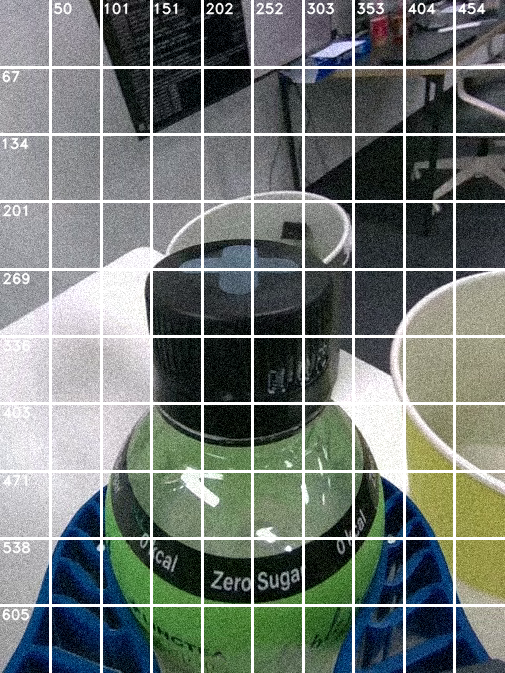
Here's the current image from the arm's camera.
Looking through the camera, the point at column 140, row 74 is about 1.37 m away.
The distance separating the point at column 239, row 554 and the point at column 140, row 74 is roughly 1.63 m.
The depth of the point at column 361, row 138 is 2.73 m.
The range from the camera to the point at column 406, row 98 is 2.88 m.
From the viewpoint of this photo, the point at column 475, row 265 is 1.78 m away.
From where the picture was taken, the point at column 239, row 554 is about 0.08 m away.
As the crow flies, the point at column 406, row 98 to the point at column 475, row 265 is 1.76 m.
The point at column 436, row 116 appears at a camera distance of 1.70 m.
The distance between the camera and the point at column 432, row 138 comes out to 1.76 m.
